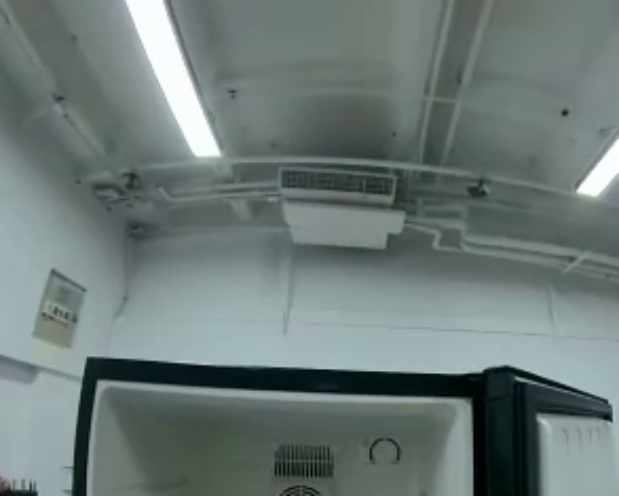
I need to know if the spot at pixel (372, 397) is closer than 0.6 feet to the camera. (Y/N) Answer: N
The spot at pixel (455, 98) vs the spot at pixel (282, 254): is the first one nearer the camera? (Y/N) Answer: Y
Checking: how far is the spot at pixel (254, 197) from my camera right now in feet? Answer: roughly 9.5 feet
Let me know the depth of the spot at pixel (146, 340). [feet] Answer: roughly 9.3 feet
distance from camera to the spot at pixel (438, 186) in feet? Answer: roughly 8.6 feet
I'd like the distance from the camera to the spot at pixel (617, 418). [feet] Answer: roughly 5.7 feet
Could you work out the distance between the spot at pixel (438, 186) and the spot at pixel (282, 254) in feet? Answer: roughly 4.9 feet
